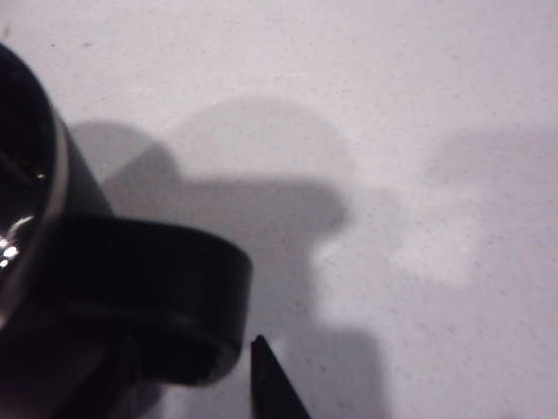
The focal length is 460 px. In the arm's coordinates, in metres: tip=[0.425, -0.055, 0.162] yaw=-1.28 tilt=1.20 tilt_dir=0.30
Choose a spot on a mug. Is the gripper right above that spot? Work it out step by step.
Mug: at (52, 304)
Where the gripper would land: (196, 353)
Error right in the picture ≈ -0.022 m
Error up in the picture ≈ 0.001 m
Picture right, in the arm's axes = (cos(yaw), sin(yaw)) = (cos(-1.28), sin(-1.28)) = (0.287, -0.958)
Picture up, in the arm's axes = (-sin(yaw), cos(yaw)) = (0.958, 0.287)
Move = error right × picture right + error up × picture up = -0.022 × (0.287, -0.958) + 0.001 × (0.958, 0.287) = (-0.005, 0.021) m
Target = tip + move = (0.425, -0.055) + (-0.005, 0.021) = (0.420, -0.034) m
Length of the move = √((-0.005)² + 0.021²) = 0.022 m
Lined up (within 0.02 m)? 0.022 ≥ 0.02, so no
